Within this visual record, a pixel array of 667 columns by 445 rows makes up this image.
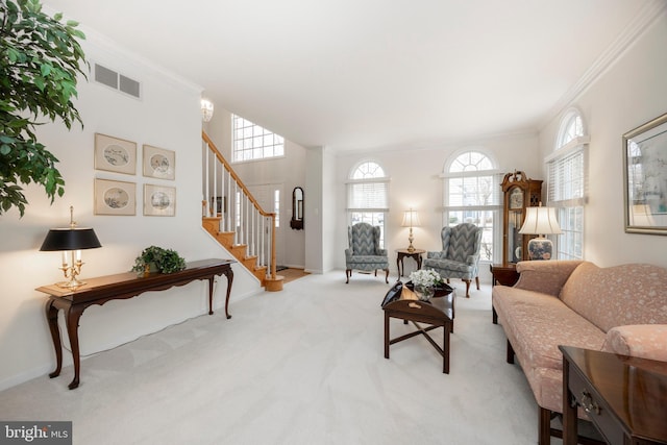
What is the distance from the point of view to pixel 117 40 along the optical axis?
2377 millimetres

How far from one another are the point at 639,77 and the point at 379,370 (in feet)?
10.1

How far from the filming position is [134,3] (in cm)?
196

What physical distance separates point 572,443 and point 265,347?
2.15 meters

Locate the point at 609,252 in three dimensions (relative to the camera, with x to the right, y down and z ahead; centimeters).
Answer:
(254, 28, 244)

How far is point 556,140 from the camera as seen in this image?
3664 mm

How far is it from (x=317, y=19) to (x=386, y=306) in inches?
95.2

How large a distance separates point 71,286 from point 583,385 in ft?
10.3

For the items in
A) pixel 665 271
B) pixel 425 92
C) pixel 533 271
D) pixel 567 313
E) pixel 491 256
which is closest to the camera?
pixel 665 271

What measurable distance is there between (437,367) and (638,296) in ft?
4.56

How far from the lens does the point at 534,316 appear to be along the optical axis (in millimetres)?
1963

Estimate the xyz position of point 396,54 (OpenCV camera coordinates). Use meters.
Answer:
(0.60, -1.59, 2.50)

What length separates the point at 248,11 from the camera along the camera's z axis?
202 cm

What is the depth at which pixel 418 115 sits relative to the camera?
154 inches

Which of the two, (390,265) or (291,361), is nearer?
(291,361)

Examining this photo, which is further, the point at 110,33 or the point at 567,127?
the point at 567,127

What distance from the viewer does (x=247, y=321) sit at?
309cm

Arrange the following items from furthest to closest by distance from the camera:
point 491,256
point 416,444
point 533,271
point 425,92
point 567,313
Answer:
point 491,256 > point 425,92 > point 533,271 > point 567,313 > point 416,444

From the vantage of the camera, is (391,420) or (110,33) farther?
(110,33)

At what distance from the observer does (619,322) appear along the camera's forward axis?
1.69 metres

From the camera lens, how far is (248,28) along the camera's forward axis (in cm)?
219

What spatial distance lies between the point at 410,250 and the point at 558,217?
2173mm

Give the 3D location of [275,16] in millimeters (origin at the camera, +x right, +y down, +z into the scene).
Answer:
(-448, -1599, 2049)
